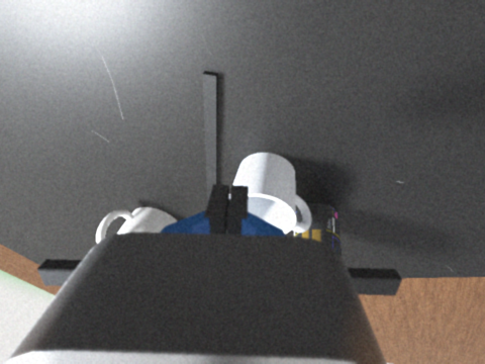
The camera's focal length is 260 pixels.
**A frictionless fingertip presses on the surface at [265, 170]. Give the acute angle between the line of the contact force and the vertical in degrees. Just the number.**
87

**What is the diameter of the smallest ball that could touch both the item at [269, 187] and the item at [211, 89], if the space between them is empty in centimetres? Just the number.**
2.6

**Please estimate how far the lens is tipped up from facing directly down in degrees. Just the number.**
48

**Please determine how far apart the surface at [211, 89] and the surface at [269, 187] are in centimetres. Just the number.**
10.1

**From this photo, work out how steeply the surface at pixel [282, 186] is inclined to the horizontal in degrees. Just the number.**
87

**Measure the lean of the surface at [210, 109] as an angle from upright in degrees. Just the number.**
87

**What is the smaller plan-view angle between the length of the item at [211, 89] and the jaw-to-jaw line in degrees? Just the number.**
86

